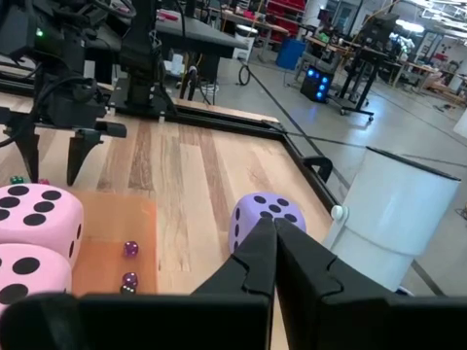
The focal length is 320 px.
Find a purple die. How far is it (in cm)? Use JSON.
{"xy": [264, 204], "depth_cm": 40.7}
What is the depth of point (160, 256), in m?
0.39
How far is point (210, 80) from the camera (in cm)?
327.0
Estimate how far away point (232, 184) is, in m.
0.59
